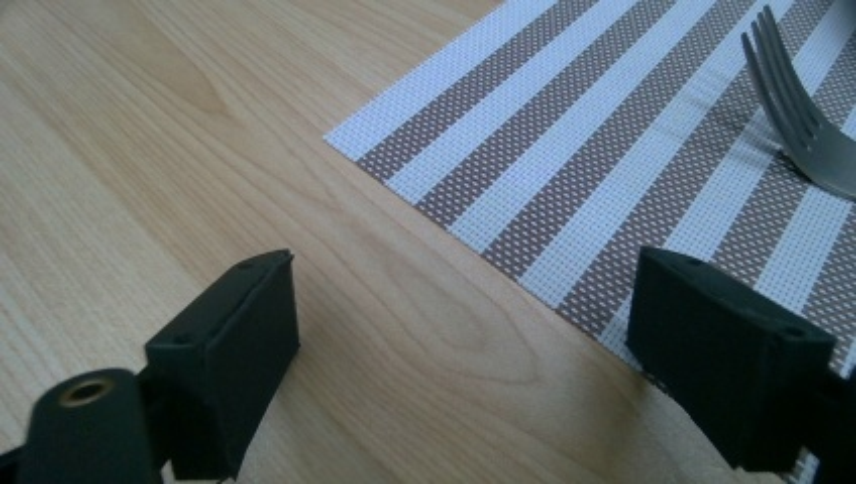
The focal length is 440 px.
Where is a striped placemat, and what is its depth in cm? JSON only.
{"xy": [572, 138], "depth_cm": 13.5}
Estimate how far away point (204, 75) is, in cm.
14.6
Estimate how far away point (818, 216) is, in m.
0.122
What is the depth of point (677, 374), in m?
0.075
